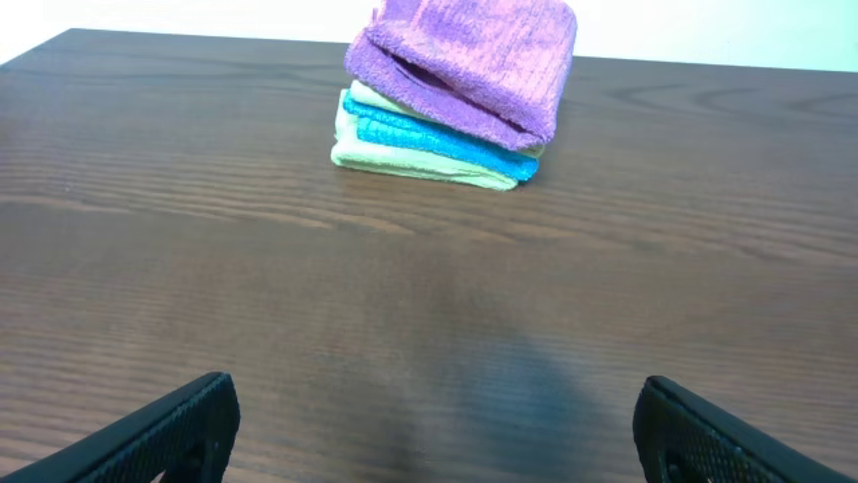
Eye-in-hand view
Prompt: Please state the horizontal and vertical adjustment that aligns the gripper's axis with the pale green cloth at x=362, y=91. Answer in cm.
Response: Go 5.2 cm left and 3.0 cm up.

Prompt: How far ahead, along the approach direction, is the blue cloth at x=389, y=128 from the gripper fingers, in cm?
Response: Looks like 27.0 cm.

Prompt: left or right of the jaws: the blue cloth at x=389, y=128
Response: Left, I think.

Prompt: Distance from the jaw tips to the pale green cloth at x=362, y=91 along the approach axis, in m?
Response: I'd say 0.268 m.

